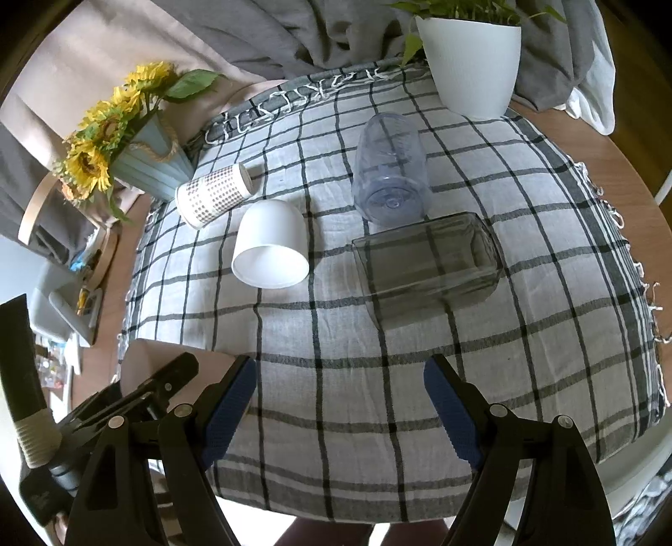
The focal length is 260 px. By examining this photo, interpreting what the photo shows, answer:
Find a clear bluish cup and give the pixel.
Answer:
[391, 177]

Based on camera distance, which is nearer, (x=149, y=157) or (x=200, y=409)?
(x=200, y=409)

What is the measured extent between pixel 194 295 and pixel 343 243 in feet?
0.64

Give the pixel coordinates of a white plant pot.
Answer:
(471,63)

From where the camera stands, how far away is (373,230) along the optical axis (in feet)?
0.79

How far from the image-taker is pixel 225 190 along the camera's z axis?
0.931ft

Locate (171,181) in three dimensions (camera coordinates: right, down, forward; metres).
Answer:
(-0.316, -0.201, 0.383)

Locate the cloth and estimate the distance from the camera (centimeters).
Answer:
(546,357), 15.0 centimeters

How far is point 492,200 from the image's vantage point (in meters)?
0.21

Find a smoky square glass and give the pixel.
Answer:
(429, 269)

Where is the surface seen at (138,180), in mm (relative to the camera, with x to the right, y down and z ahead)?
(-359, -193, 330)

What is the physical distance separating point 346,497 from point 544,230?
292mm

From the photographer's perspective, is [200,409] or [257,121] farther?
[257,121]

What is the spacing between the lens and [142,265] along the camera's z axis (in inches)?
14.21

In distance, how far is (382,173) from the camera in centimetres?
19.1

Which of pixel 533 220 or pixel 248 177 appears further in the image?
pixel 248 177

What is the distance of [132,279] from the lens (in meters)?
0.36

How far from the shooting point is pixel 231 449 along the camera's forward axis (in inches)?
7.80

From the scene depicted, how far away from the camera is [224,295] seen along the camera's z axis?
268 millimetres

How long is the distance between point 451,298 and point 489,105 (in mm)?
285

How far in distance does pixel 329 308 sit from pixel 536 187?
254 mm
